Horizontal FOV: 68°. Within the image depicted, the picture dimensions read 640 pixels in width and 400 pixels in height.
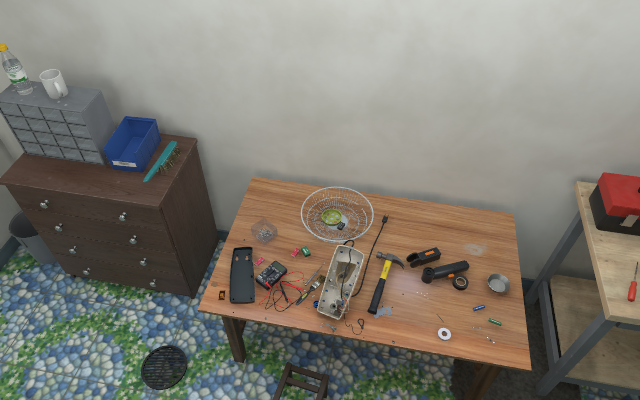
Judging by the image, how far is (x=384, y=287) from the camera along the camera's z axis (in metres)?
1.920

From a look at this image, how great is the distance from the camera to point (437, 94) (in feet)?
6.111

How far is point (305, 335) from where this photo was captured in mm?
2442

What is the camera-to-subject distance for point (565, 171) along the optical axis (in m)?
2.015

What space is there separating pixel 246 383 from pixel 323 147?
1.188 m

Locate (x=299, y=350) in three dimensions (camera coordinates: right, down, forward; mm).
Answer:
(-104, 761, 2386)

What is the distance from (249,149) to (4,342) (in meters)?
1.598

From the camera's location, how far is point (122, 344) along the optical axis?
240.0 centimetres

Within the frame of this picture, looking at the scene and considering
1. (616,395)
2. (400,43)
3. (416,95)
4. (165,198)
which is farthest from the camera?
(616,395)

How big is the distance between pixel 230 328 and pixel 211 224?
766 mm

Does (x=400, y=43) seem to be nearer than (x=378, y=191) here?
Yes

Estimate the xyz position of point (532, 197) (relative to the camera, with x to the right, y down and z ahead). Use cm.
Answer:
(97.1, -1.1, 215.7)

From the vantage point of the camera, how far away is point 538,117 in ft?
6.074

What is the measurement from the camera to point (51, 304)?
2552 millimetres

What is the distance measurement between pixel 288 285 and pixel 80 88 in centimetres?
122.3

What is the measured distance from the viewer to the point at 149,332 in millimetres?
2446

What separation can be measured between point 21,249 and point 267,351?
1.630 m

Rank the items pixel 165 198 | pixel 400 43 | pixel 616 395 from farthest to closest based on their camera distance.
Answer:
pixel 616 395 → pixel 165 198 → pixel 400 43

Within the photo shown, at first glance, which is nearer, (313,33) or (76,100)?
(313,33)

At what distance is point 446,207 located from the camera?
87.38 inches

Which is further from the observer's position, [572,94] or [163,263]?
[163,263]

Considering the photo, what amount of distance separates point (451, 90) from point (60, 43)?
1659 mm

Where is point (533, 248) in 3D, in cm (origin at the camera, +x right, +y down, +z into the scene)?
(108.7, 24.7, 240.3)
